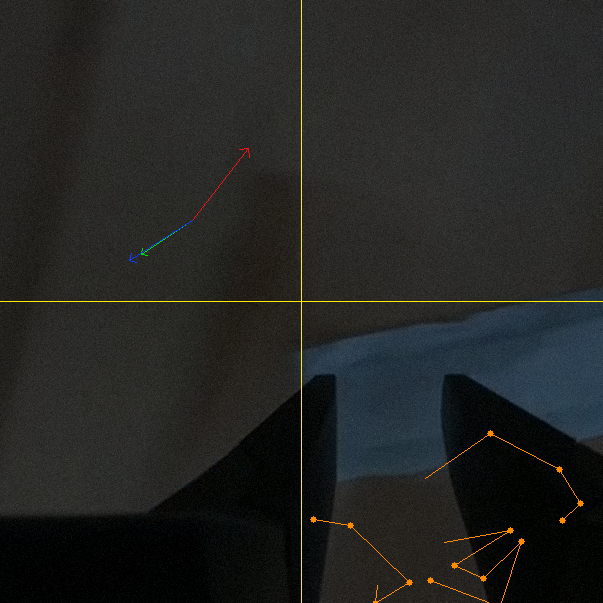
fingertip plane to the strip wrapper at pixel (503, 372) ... 26 millimeters
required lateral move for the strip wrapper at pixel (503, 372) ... Right
